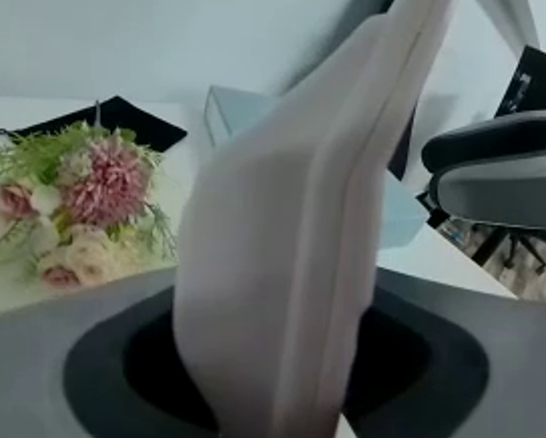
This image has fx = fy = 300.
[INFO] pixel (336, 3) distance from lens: 0.592m
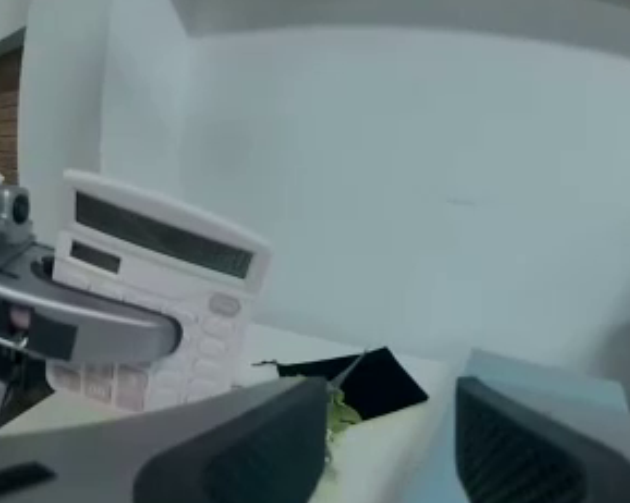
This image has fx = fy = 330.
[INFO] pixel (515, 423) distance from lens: 0.068m
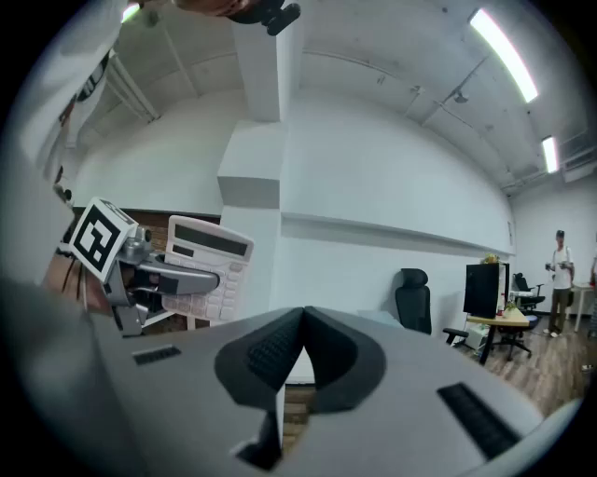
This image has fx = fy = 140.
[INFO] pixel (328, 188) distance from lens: 1.003m
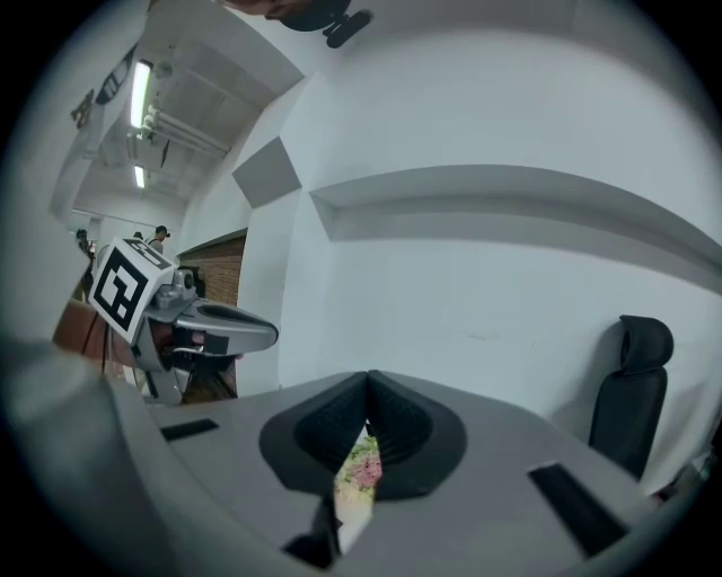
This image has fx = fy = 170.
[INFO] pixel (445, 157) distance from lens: 0.357m
